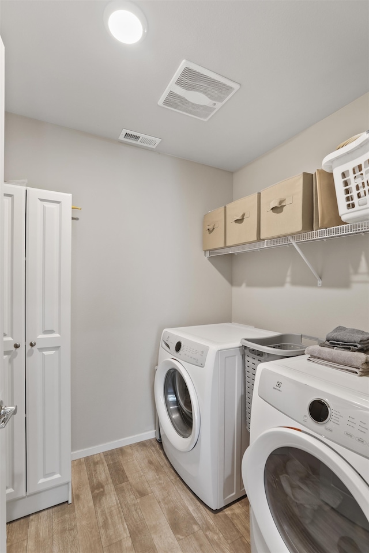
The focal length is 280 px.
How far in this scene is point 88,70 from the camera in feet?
4.86

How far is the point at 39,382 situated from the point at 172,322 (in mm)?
1147

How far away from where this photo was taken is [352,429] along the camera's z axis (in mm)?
826

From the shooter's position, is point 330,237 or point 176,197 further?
point 176,197

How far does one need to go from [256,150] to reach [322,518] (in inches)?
92.3

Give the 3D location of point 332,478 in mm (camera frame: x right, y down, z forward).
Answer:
(494, 672, 925)

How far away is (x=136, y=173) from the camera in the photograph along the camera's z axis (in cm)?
229

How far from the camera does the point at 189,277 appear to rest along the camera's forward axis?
100.0 inches

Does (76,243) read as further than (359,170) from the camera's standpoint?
Yes

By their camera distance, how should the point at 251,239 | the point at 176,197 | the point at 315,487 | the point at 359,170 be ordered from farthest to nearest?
the point at 176,197 → the point at 251,239 → the point at 359,170 → the point at 315,487

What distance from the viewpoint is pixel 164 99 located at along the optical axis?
1.68m

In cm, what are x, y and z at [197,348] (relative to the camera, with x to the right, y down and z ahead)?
(8, 44, 168)

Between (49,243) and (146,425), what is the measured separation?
168cm

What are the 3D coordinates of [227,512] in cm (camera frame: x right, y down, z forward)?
(25, 135, 159)

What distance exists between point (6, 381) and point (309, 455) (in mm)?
1478

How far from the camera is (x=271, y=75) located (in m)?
1.50

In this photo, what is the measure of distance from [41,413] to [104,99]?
190 cm

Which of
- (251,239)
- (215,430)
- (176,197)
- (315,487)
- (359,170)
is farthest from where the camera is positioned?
(176,197)

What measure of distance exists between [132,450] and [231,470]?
0.90 m

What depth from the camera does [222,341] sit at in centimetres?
170

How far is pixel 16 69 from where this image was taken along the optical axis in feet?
4.85

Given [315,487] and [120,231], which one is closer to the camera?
[315,487]

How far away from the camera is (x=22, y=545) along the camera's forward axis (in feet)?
4.51
